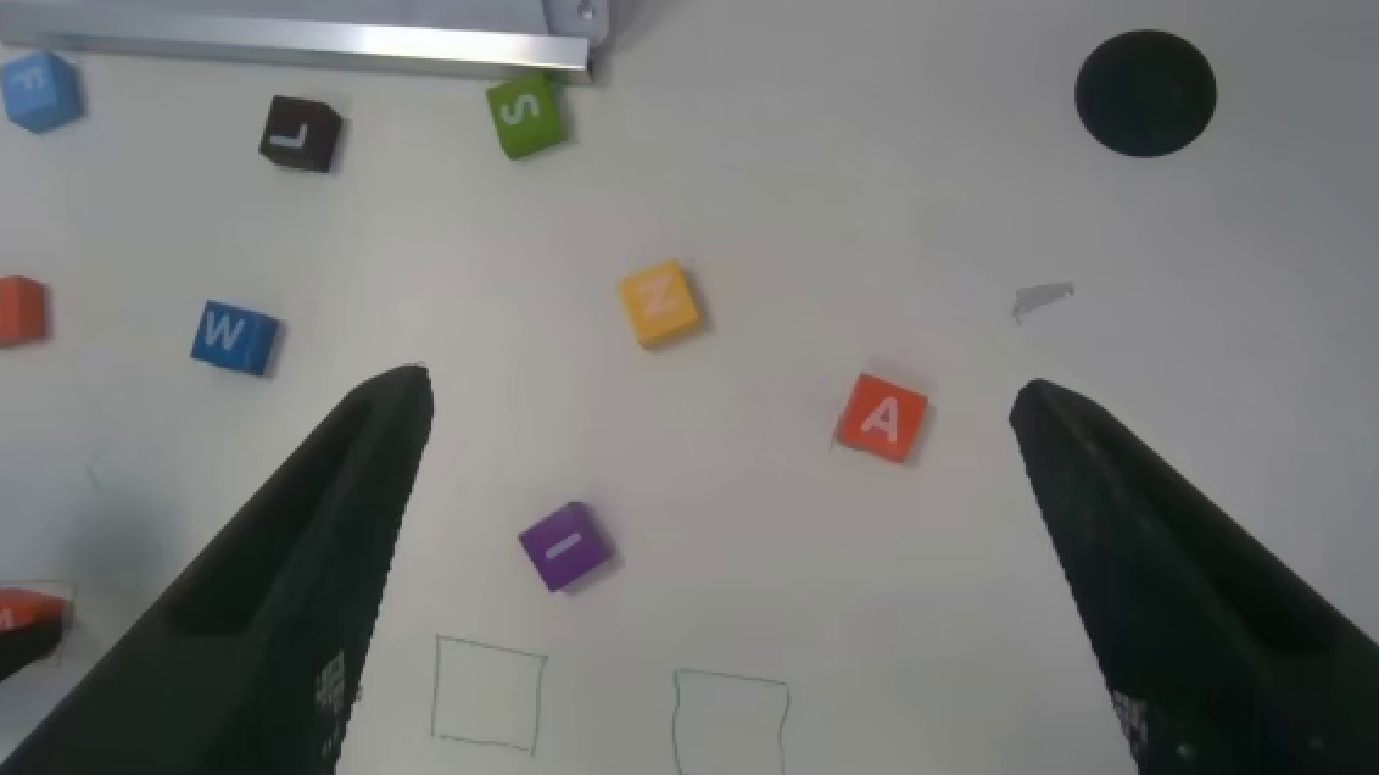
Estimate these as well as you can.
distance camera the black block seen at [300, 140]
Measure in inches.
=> 15 inches
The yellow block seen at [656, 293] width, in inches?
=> 1 inch
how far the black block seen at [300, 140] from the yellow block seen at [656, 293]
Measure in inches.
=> 7 inches
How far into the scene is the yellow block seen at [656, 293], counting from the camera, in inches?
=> 14 inches
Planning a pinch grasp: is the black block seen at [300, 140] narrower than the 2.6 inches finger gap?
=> yes
